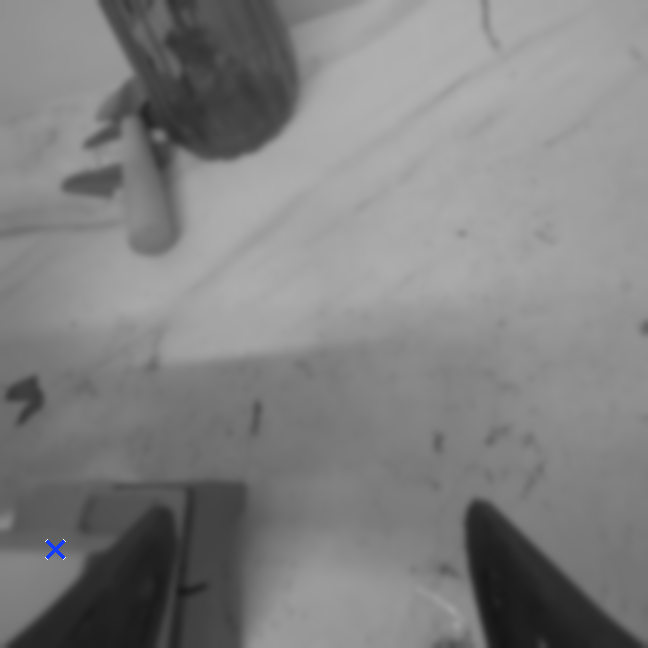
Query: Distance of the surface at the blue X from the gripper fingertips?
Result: 6.3 centimetres
